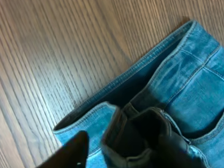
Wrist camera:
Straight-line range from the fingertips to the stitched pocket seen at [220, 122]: 16.2 cm.
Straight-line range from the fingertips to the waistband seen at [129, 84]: 11.7 cm.
